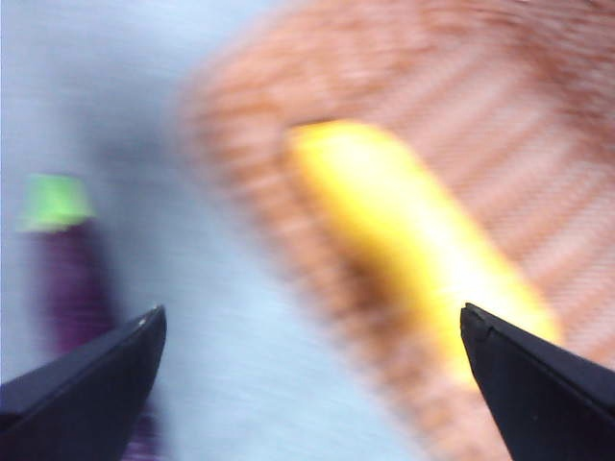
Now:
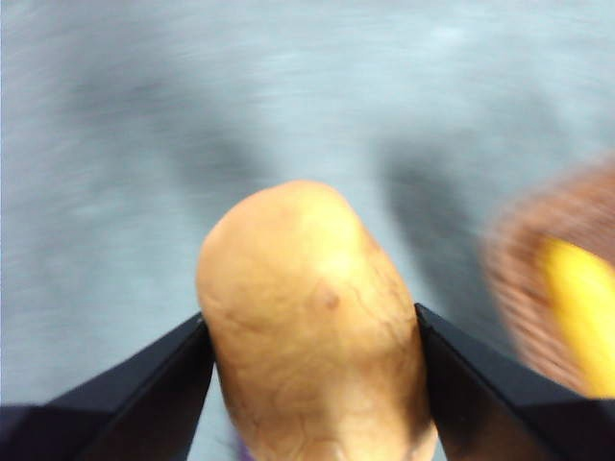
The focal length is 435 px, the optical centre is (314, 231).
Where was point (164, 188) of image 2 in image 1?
out of view
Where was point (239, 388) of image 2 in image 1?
moved
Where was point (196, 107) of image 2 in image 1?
out of view
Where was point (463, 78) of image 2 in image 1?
out of view
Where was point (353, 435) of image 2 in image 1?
out of view
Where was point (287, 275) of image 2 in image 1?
out of view
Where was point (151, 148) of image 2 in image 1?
out of view
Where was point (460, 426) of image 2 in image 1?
on the gripper
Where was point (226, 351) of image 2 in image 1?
moved
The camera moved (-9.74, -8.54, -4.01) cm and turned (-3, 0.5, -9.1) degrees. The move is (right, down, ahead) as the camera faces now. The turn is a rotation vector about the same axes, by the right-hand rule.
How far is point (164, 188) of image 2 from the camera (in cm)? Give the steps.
Match in image 1: out of view, so can't triangulate
Depth by eye ≈ 28.8 cm
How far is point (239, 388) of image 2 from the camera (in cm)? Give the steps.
Match in image 1: it moved, so can't triangulate
Depth by eye ≈ 10.1 cm
